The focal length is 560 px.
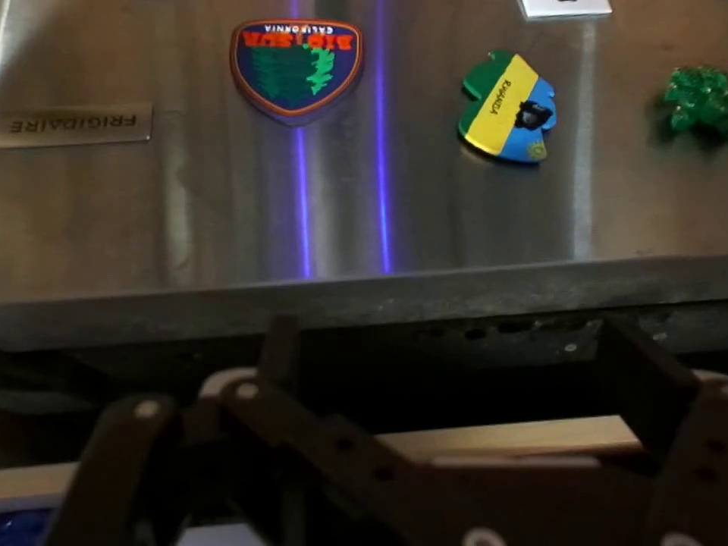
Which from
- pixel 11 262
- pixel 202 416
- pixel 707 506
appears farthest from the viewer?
pixel 11 262

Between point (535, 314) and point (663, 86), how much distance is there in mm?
144

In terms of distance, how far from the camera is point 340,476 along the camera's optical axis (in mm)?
84

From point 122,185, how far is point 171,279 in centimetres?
5.8

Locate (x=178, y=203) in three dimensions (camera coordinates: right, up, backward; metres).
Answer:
(-0.090, 0.034, -0.268)

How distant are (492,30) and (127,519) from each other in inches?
12.58

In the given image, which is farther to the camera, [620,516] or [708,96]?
[708,96]

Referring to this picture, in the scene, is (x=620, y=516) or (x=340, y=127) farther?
(x=340, y=127)

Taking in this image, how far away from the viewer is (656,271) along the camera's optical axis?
0.942ft

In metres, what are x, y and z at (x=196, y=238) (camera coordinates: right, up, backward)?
(-0.080, 0.016, -0.262)

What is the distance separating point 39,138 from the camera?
0.910ft

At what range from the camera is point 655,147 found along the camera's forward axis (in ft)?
0.98

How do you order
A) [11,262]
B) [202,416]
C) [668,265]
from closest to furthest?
[202,416] < [11,262] < [668,265]

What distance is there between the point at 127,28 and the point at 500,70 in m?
0.21

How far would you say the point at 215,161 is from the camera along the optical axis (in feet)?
0.91

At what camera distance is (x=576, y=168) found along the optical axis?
292 millimetres

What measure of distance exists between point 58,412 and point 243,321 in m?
0.16

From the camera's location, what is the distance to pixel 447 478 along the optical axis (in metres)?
0.09

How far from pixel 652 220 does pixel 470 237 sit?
92 millimetres

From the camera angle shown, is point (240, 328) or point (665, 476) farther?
point (240, 328)

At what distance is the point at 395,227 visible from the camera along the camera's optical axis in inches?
10.68

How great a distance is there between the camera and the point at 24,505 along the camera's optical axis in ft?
1.11

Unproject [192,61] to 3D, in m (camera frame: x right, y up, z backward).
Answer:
(-0.094, 0.116, -0.302)
